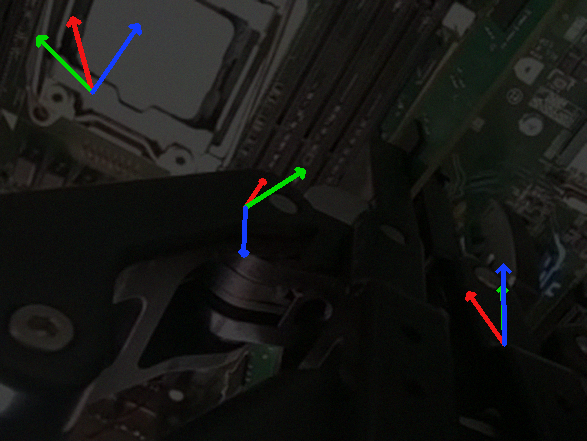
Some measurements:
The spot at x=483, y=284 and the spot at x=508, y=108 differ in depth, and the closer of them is the spot at x=483, y=284.
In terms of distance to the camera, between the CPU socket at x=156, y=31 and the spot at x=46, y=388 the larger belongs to the CPU socket at x=156, y=31.
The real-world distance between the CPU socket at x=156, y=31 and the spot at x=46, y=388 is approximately 0.183m.
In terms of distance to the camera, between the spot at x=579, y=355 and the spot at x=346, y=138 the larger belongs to the spot at x=346, y=138.
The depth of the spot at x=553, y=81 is 0.232m.
